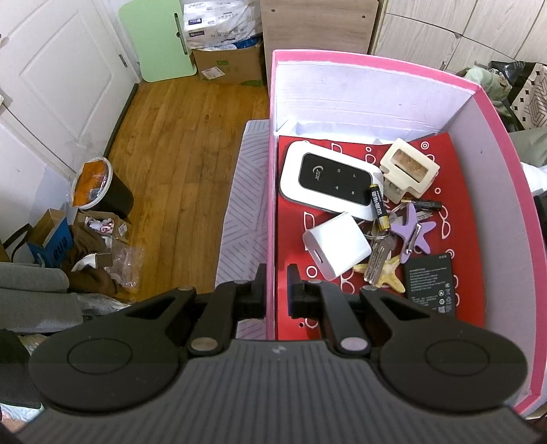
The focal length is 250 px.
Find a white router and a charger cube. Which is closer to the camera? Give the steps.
White router: pixel (330, 183), depth ≈ 21.6 cm
Charger cube: pixel (336, 244), depth ≈ 19.0 cm
Comparison: 19.0 < 21.6
Answer: charger cube
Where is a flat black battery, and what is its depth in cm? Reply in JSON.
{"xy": [429, 283], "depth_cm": 18.7}
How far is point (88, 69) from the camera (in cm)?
84.4
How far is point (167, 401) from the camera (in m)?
0.039
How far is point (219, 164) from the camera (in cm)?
107.5
